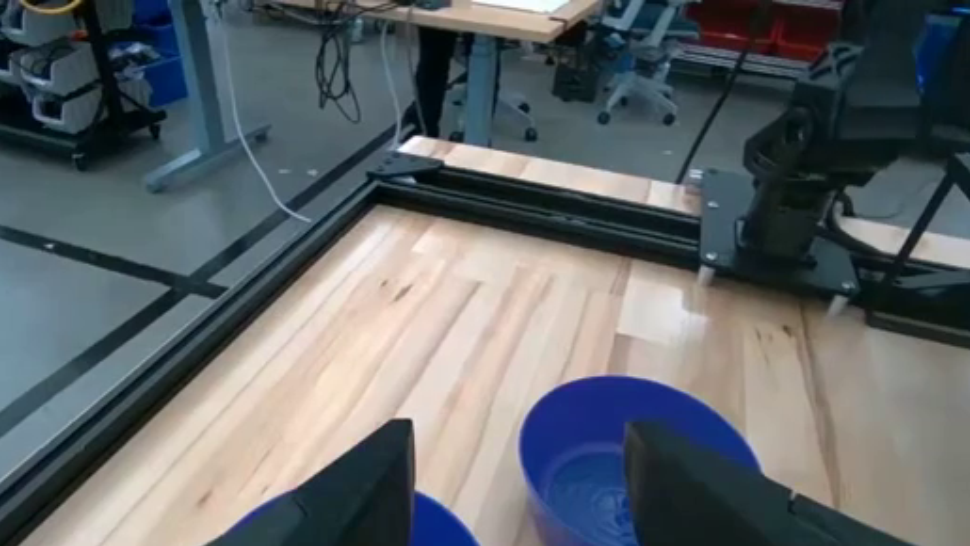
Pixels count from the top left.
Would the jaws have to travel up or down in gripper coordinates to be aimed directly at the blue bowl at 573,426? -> Down
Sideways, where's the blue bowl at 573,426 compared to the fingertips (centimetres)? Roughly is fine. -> Right by 5 cm
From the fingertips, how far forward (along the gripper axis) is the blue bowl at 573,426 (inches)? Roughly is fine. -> Approx. 8 in
